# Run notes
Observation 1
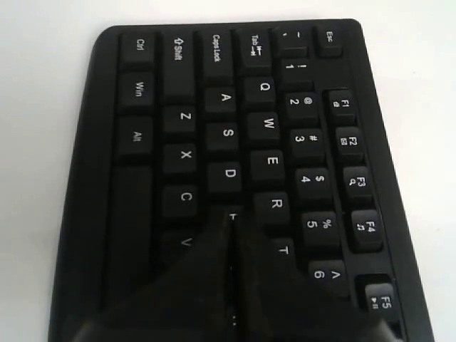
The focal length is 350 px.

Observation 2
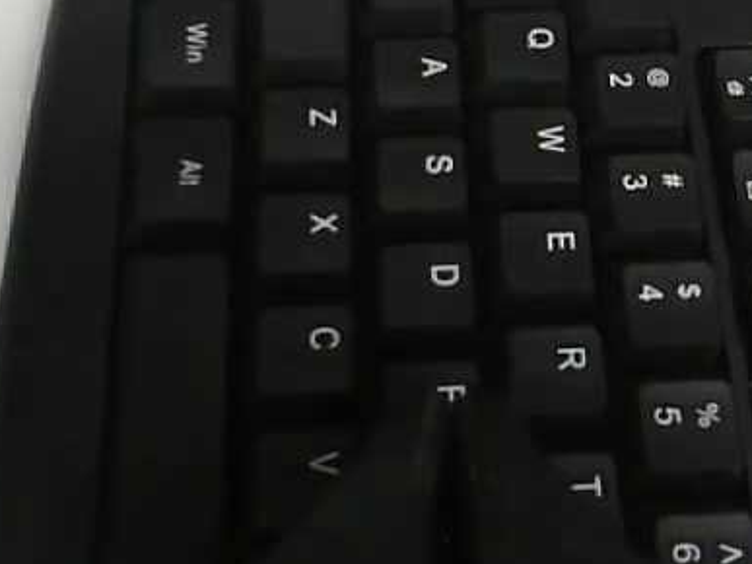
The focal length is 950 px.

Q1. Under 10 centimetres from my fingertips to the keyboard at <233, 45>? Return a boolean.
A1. true

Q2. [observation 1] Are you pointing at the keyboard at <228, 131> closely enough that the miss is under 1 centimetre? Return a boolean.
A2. false

